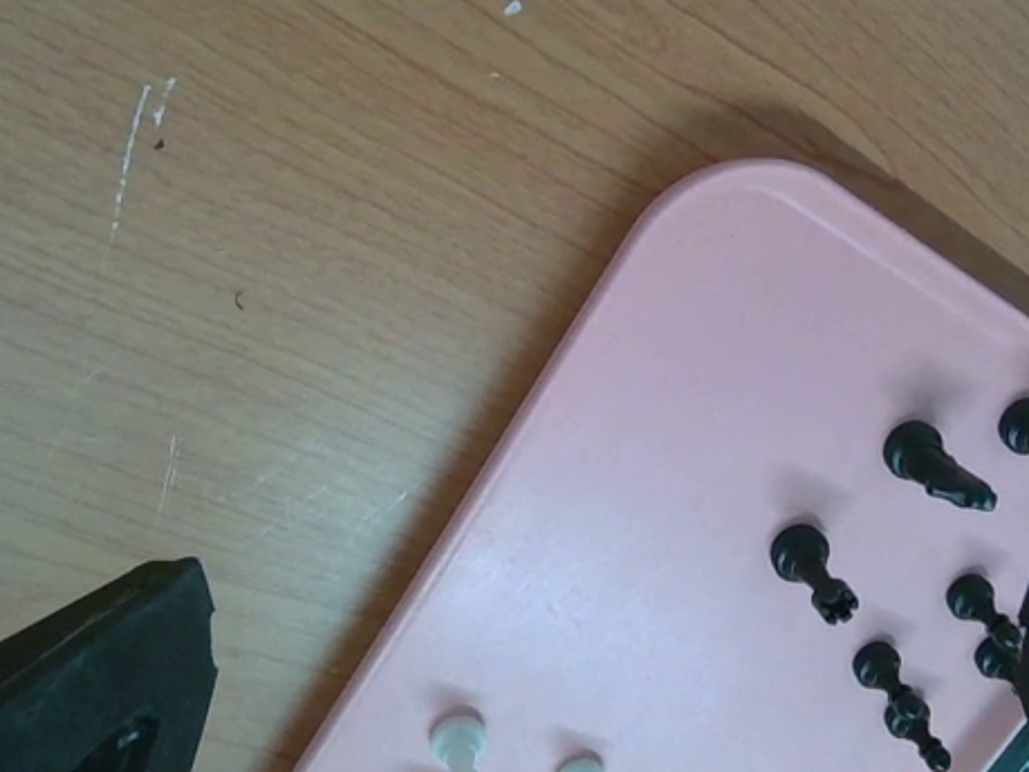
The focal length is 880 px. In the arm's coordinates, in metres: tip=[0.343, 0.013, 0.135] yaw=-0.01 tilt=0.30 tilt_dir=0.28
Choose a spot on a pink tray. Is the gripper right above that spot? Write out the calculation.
Pink tray: at (601, 607)
Going straight down, the gripper lands at: (466, 275)
Gap right in the image ≈ 0.032 m
Gap up in the image ≈ -0.101 m
Image right, in the arm's axes = (cos(yaw), sin(yaw)) = (cos(-0.01), sin(-0.01)) = (1.000, -0.010)
Image up, in the arm's axes = (-sin(yaw), cos(yaw)) = (0.010, 1.000)
Move = gap right * image right + gap up * image up = 0.032 * (1.000, -0.010) + (-0.101) * (0.010, 1.000) = (0.031, -0.101) m
New position = tip + move = (0.343, 0.013) + (0.031, -0.101) = (0.374, -0.088) m
Length of the move = sqrt(0.031^2 + (-0.101)^2) = 0.106 m
Lined up (within 0.02 m)? 0.106 >= 0.02, so no
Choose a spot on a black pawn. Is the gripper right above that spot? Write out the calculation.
Black pawn: at (801, 550)
Going straight down, the gripper lands at: (466, 275)
Gap right in the image ≈ 0.089 m
Gap up in the image ≈ -0.089 m
Image right, in the arm's axes = (cos(yaw), sin(yaw)) = (cos(-0.01), sin(-0.01)) = (1.000, -0.010)
Image up, in the arm's axes = (-sin(yaw), cos(yaw)) = (0.010, 1.000)
Move = gap right * image right + gap up * image up = 0.089 * (1.000, -0.010) + (-0.089) * (0.010, 1.000) = (0.088, -0.090) m
New position = tip + move = (0.343, 0.013) + (0.088, -0.090) = (0.431, -0.077) m
Length of the move = sqrt(0.088^2 + (-0.090)^2) = 0.126 m
Lined up (within 0.02 m)? 0.126 >= 0.02, so no
